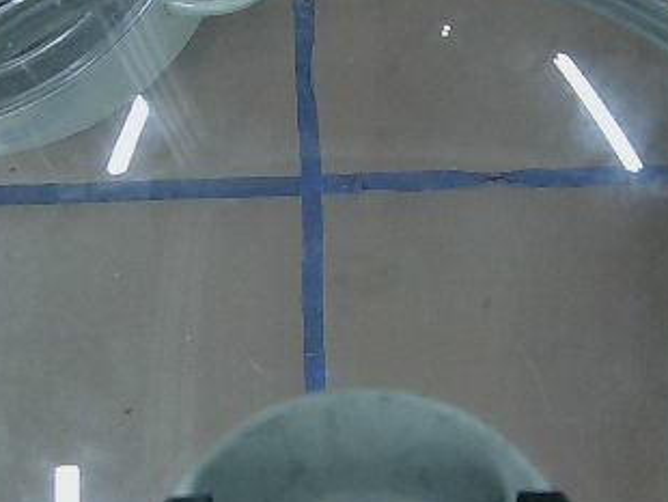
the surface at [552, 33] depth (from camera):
50.5 centimeters
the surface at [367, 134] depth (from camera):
50.1 centimeters
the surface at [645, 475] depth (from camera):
52.7 centimeters
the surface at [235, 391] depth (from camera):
50.6 centimeters
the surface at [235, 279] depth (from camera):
50.2 centimeters
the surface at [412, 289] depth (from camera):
51.0 centimeters
